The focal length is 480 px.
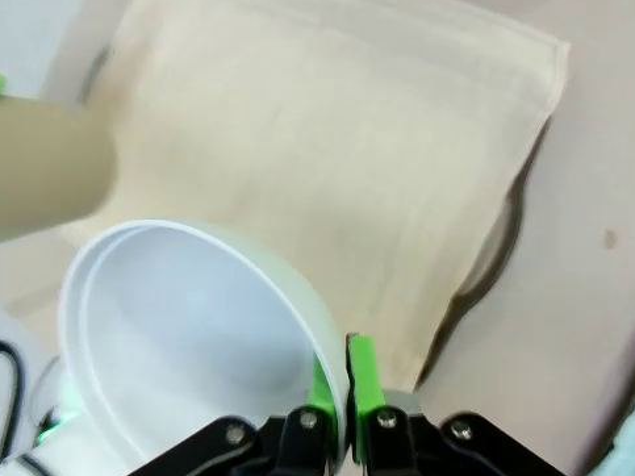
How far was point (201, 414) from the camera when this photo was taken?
17.4cm

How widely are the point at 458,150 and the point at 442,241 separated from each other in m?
0.075

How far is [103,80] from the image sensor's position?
43.5cm

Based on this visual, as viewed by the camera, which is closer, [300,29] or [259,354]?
[259,354]

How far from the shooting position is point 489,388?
37.6cm

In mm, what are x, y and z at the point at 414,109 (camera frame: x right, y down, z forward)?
(80, -106, 380)

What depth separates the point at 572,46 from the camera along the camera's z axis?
1.141 ft

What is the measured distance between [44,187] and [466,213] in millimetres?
301

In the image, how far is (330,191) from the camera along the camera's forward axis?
396 mm

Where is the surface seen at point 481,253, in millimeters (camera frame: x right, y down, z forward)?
(134, 12, 374)

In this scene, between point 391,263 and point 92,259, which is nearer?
point 92,259

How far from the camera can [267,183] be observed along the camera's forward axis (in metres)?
0.411

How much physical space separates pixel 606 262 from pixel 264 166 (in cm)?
30.5

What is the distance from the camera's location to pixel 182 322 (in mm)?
170

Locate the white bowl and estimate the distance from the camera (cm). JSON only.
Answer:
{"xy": [191, 332], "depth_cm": 17.1}

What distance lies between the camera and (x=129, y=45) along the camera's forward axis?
1.410 feet

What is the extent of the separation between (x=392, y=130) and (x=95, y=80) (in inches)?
11.98

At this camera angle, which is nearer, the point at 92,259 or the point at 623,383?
the point at 92,259
